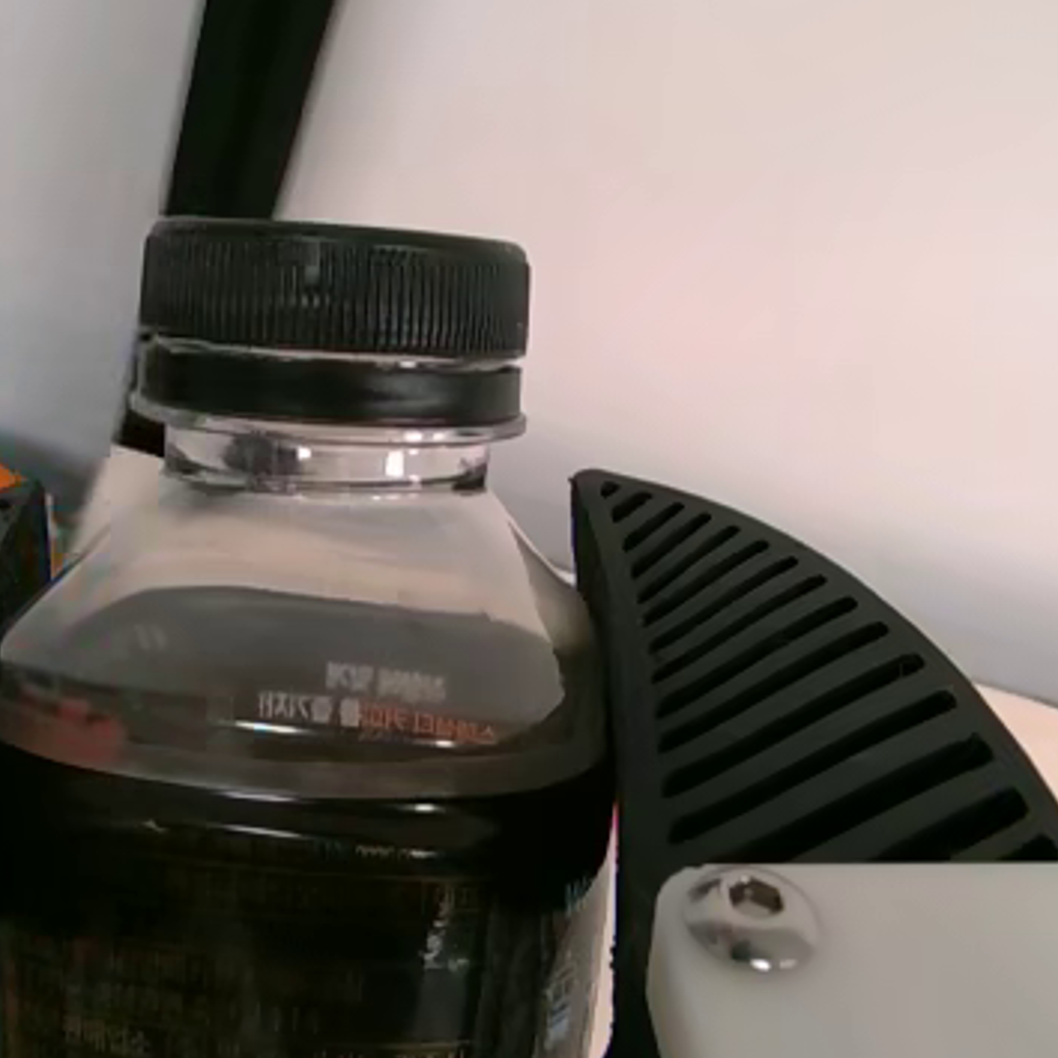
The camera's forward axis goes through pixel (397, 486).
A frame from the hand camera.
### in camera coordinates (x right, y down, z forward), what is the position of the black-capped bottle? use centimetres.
[-0.8, 2.3, 8.5]

